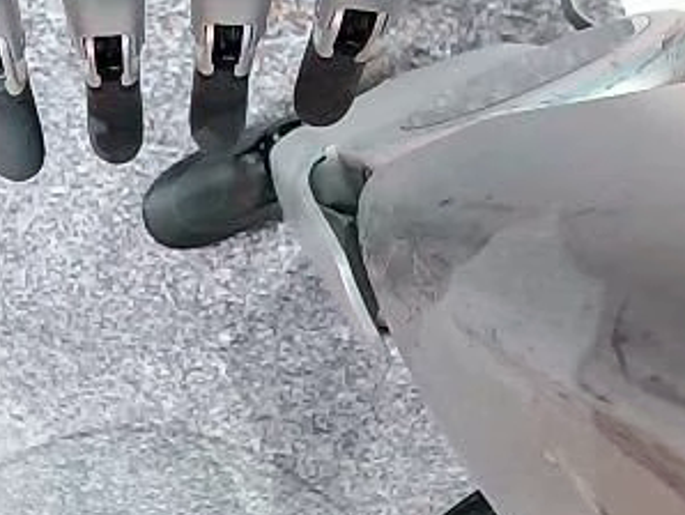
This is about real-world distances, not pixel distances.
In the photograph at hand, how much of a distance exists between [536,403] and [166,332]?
49.0 centimetres

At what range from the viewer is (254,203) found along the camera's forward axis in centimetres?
53.0

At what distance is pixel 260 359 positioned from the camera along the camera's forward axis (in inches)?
23.04

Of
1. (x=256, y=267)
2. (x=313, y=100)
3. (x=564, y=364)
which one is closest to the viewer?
(x=564, y=364)

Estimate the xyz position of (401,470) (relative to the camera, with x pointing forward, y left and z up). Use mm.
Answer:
(616, -46, -174)

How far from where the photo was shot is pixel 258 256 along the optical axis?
571mm

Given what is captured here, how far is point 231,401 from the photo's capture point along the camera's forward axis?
589mm

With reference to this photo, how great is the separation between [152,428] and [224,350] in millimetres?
93

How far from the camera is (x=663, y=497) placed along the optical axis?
0.091 meters

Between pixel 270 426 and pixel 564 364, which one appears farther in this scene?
pixel 270 426

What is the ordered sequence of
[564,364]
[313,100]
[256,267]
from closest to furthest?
[564,364] → [313,100] → [256,267]

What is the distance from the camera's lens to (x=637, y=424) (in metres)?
0.092

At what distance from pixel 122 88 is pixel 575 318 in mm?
99

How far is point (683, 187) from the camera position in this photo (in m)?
0.102

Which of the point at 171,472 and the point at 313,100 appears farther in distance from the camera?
the point at 171,472

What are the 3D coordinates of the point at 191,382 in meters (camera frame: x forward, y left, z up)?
(0.582, 0.120, -0.103)

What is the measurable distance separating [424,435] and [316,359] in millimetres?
106

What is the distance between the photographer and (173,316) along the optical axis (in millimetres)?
569

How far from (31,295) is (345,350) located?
0.842 ft

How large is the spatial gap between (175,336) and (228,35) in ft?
1.453

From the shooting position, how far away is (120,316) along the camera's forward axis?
564 millimetres

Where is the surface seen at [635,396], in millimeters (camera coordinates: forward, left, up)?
(93, -32, -16)
